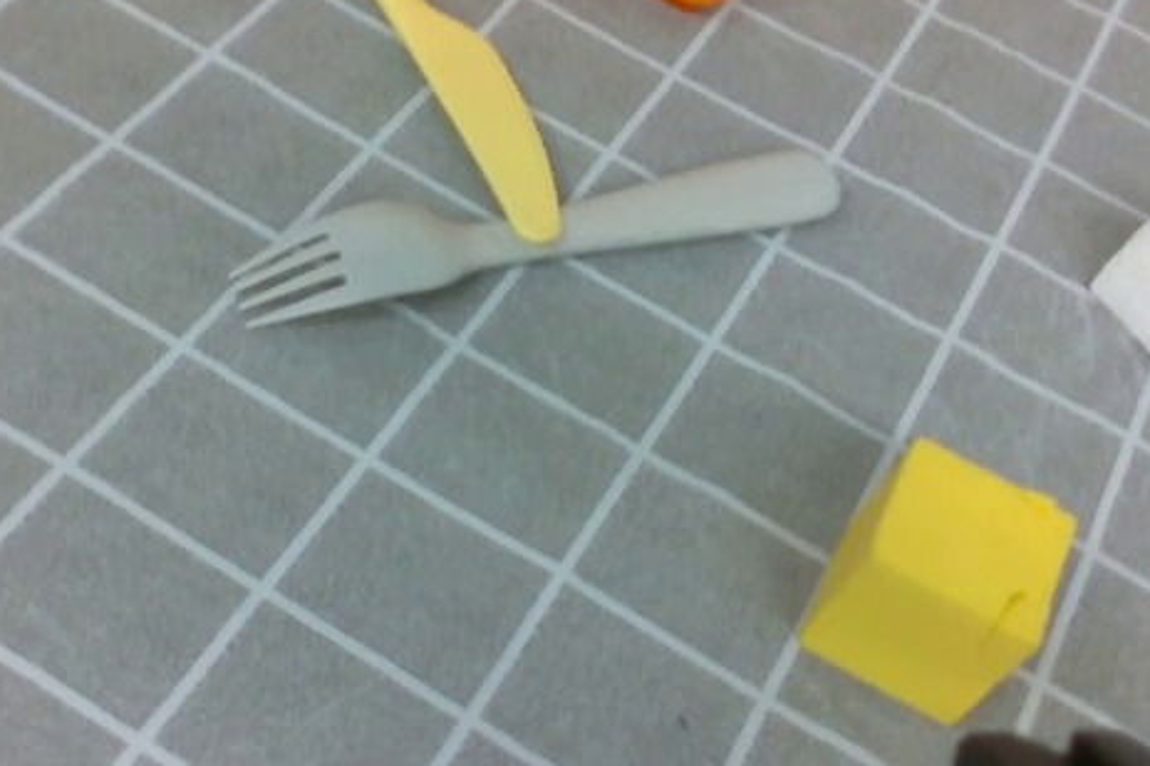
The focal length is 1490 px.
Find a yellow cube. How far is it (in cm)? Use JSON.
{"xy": [943, 578], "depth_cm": 28.3}
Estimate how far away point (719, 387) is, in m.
0.344
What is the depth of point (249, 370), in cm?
32.3
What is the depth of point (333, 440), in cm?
31.7
